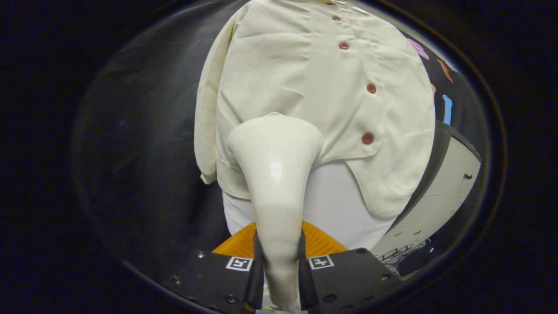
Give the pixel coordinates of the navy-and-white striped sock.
I can't see the navy-and-white striped sock here.

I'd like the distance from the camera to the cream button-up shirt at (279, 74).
Its depth is about 13.4 cm.

